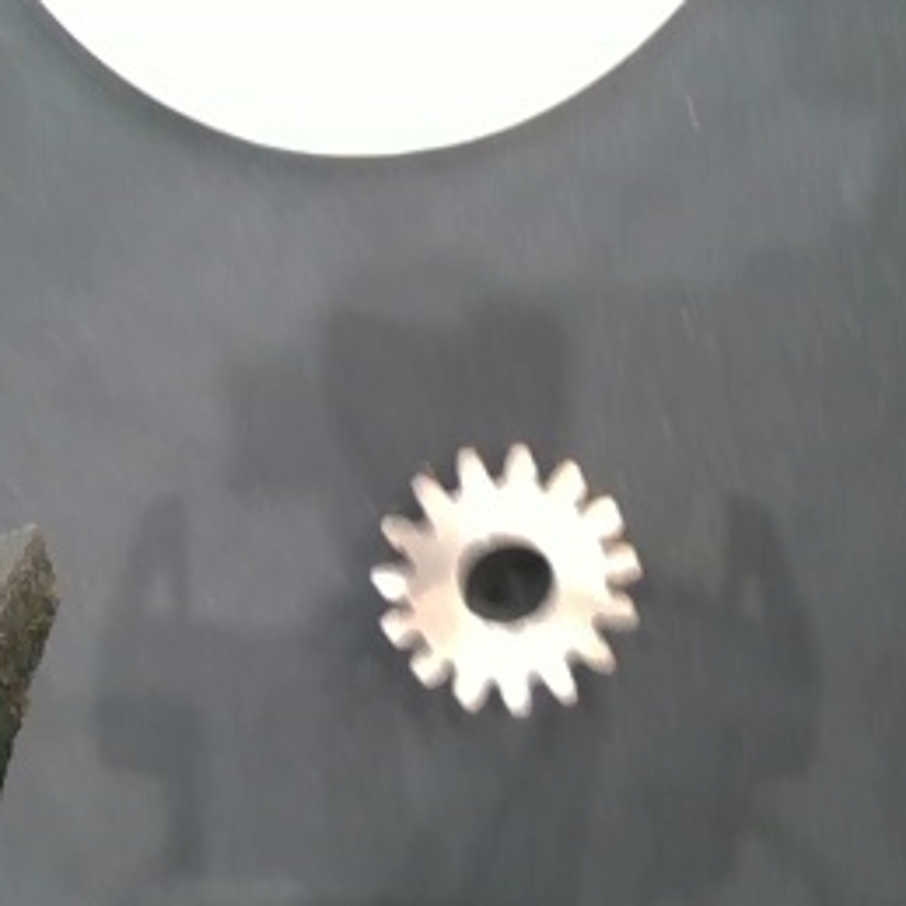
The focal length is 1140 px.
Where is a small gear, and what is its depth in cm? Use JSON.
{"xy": [501, 592], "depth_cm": 20.5}
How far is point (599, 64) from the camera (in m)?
0.180
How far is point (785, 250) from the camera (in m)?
0.190
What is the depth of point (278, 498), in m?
0.205
